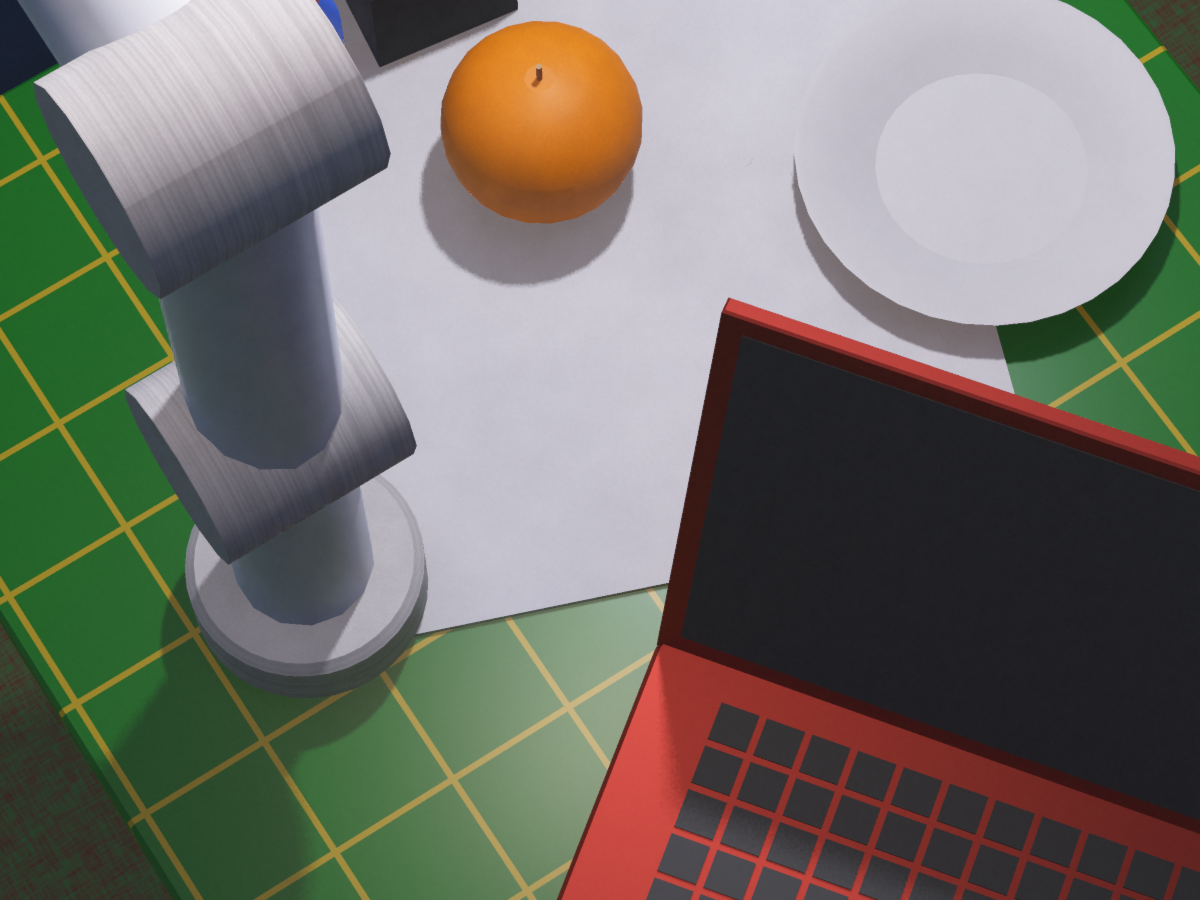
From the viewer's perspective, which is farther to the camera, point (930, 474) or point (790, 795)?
point (790, 795)

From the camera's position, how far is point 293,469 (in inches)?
50.19

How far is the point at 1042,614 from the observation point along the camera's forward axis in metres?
1.353

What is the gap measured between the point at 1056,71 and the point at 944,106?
5.0 cm

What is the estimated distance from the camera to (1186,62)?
2.622 metres

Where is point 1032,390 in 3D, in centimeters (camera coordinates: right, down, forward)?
(17.8, -2.5, 150.1)

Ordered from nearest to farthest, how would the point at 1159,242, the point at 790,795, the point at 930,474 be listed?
the point at 930,474 < the point at 790,795 < the point at 1159,242

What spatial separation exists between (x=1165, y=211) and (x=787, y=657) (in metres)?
0.255

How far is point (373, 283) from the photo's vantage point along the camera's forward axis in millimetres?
1519

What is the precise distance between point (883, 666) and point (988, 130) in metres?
0.260

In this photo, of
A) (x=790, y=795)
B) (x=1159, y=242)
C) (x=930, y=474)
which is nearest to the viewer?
(x=930, y=474)

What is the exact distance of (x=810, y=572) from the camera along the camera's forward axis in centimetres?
138.3

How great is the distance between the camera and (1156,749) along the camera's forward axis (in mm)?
1388

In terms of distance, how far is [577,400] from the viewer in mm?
1498

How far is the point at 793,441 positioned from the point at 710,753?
0.160 m

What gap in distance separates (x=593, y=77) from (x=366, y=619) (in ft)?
0.784

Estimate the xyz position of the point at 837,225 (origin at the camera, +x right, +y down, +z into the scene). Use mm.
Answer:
(98, -93, 1509)

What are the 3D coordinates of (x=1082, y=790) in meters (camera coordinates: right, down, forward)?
(0.188, 0.133, 1.423)

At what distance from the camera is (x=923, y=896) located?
1408 mm

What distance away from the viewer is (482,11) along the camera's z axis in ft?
5.097

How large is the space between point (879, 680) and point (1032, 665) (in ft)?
0.223

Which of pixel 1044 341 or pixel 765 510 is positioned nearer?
pixel 765 510
